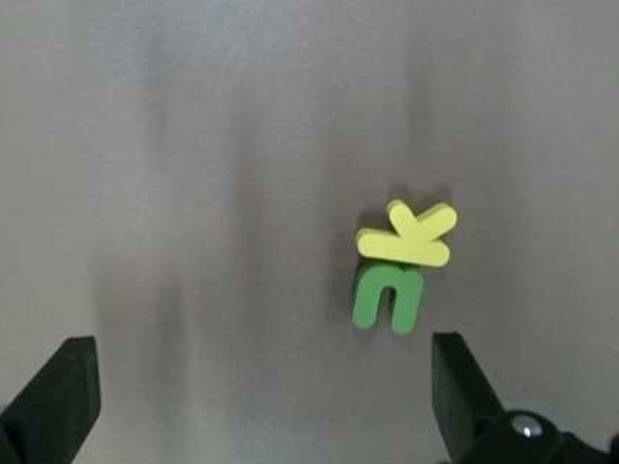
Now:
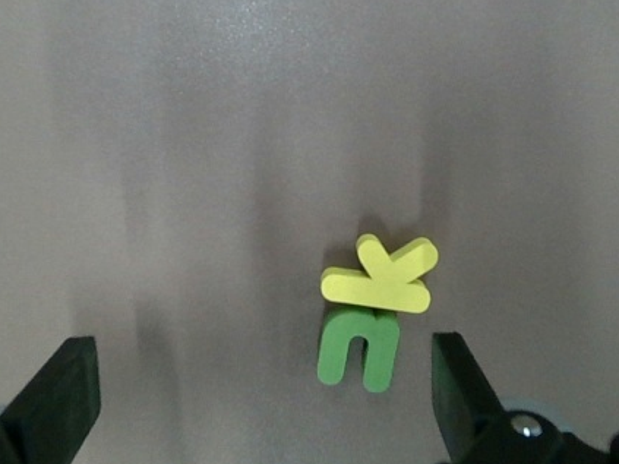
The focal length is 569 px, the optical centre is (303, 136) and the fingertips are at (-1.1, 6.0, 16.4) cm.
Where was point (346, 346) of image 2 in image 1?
[377, 295]
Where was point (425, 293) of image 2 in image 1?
[445, 249]
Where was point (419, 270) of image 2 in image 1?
[440, 230]
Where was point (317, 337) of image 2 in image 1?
[351, 288]
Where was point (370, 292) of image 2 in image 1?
[399, 248]
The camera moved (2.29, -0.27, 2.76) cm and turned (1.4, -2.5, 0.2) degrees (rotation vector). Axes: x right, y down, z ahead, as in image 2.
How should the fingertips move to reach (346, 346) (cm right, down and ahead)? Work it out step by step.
Match in image 1: (377, 295)
Lens distortion: small
Without the rotation = (377, 295) rotated by (-1.4, 2.5, -0.2) degrees = (404, 311)
Parallax in x = 404 - 346 = 58 px
Pixels from centre = 404 - 303 = 101 px
Depth = (focal length × move right - pixels from centre × move ahead) / parallax = (569 × 2.29 - 101 × 2.76) / 58 = (1303.01 - 278.76) / 58 = 1024.25 / 58 = 17.7 cm
Right of the camera = (x - centre x) × depth / focal length = (346 - 303) × 17.7 / 569 = 1.3 cm
Down from the camera = (y - centre y) × depth / focal length = (346 - 136) × 17.7 / 569 = 6.5 cm
From the fingertips = (right, down, depth) - fingertips = (1.3, 6.5, 17.7) - (-1.1, 6.0, 16.4) = (2.4, 0.5, 1.3) cm
Between the fingers? maybe
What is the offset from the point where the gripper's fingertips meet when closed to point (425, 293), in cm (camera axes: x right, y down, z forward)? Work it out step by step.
Match in image 1: (445, 249)
Lens distortion: small
Without the rotation = (445, 249) rotated by (-1.4, 2.5, -0.2) degrees = (473, 264)
Parallax in x = 473 - 425 = 48 px
Pixels from centre = 473 - 303 = 170 px
Depth = (focal length × move right - pixels from centre × move ahead) / parallax = (569 × 2.29 - 170 × 2.76) / 48 = (1303.01 - 469.2) / 48 = 833.81 / 48 = 17.4 cm
Right of the camera = (x - centre x) × depth / focal length = (425 - 303) × 17.4 / 569 = 3.7 cm
Down from the camera = (y - centre y) × depth / focal length = (293 - 136) × 17.4 / 569 = 4.8 cm
From the fingertips = (right, down, depth) - fingertips = (3.7, 4.8, 17.4) - (-1.1, 6.0, 16.4) = (4.8, -1.2, 1.0) cm
Between the fingers? maybe
